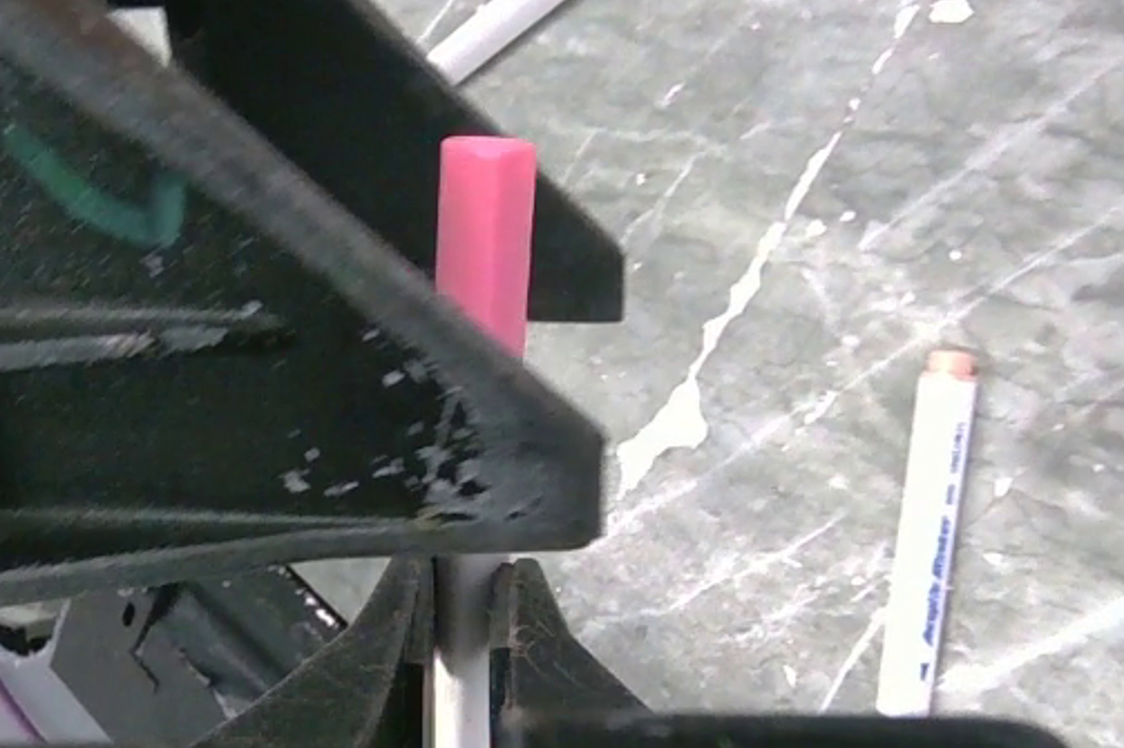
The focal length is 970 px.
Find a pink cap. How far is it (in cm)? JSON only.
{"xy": [483, 228], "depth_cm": 12.2}
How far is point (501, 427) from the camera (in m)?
0.095
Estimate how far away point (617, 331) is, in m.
0.289
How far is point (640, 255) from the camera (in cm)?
28.4
